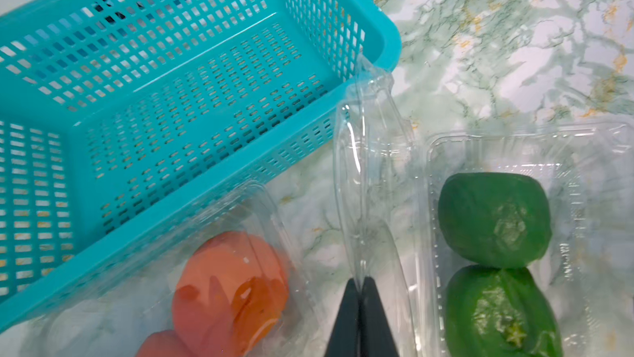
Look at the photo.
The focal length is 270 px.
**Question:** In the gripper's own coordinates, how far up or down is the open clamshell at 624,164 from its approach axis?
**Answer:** 4.3 cm down.

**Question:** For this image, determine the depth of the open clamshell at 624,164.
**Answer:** Approximately 24.6 cm.

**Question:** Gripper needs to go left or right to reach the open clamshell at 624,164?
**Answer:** Right.

